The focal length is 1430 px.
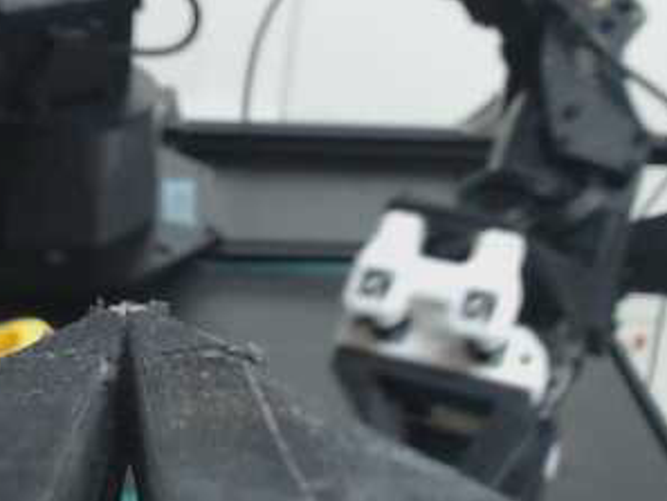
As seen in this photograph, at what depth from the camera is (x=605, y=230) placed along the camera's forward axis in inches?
19.40

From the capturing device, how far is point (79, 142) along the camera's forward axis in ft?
2.285

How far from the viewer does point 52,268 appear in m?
0.709

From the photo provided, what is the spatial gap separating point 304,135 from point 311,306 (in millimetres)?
192

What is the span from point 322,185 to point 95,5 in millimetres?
251

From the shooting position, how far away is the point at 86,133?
69.6 centimetres

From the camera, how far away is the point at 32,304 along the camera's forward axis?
0.699 m

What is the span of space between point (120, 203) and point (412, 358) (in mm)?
330

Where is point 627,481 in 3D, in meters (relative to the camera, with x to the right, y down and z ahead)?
(0.131, 0.104, 0.661)

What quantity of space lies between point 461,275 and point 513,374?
3.2cm

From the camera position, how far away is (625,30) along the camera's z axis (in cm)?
51.5

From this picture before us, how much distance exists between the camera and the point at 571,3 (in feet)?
1.687

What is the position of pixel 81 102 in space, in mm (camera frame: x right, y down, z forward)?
(-125, -74, 705)

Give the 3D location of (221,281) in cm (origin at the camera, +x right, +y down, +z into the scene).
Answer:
(-6.0, 1.7, 76.4)

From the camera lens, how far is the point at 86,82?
699mm

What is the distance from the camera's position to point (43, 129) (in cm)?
69.0
